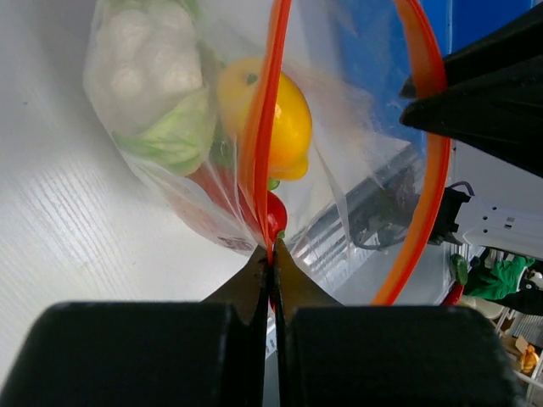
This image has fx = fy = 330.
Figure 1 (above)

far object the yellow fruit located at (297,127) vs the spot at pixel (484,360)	yellow fruit located at (297,127)
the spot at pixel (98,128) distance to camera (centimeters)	27.6
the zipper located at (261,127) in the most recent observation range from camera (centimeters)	13.6
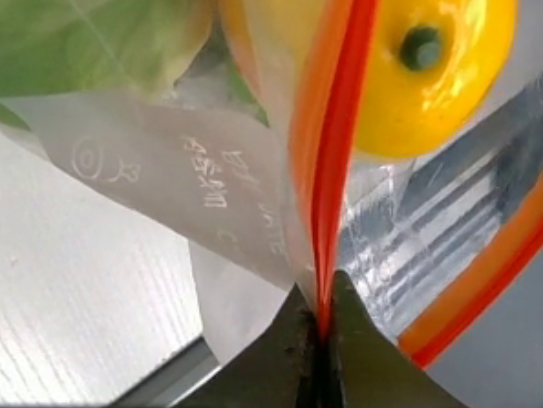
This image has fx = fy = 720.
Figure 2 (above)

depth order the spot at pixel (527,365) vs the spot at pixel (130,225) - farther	spot at pixel (527,365)
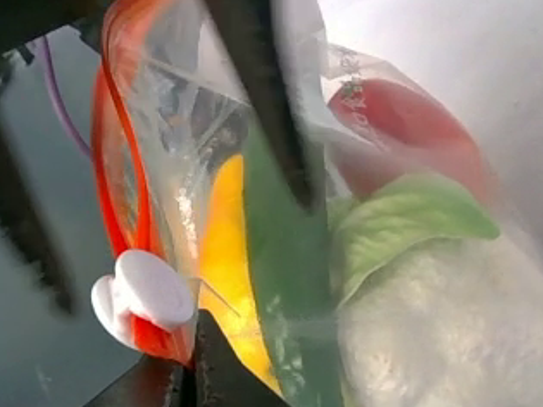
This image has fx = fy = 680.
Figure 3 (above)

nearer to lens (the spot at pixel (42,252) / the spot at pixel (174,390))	spot at pixel (174,390)
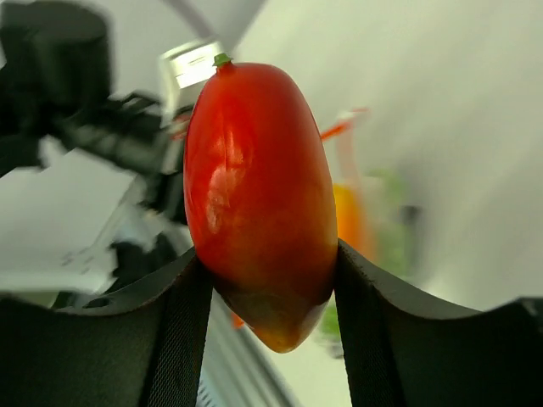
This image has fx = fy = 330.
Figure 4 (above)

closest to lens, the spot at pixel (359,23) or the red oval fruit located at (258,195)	red oval fruit located at (258,195)
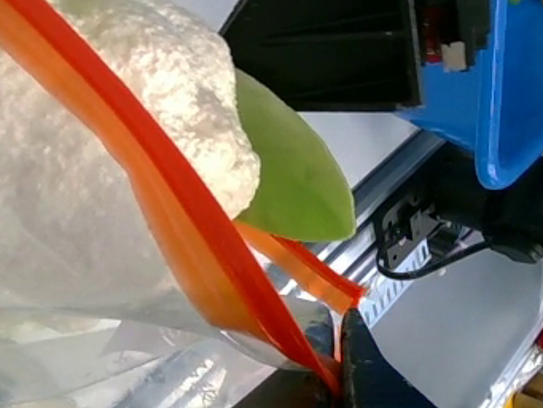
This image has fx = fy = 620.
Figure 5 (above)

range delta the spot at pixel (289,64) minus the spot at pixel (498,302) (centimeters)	-62.9
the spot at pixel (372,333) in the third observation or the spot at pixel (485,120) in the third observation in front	spot at pixel (372,333) in the third observation
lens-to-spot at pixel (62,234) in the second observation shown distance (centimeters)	29.9
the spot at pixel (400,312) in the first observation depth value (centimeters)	3.3
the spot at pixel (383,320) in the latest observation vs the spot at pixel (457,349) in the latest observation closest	spot at pixel (383,320) in the latest observation
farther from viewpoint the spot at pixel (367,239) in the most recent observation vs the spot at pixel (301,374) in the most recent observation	spot at pixel (367,239) in the most recent observation
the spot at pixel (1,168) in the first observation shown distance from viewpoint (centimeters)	24.0
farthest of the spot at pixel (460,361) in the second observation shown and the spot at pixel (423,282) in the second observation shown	spot at pixel (460,361) in the second observation shown
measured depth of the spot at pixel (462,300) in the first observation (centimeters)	156.9
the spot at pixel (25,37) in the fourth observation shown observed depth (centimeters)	21.5
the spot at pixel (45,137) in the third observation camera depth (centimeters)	73.1
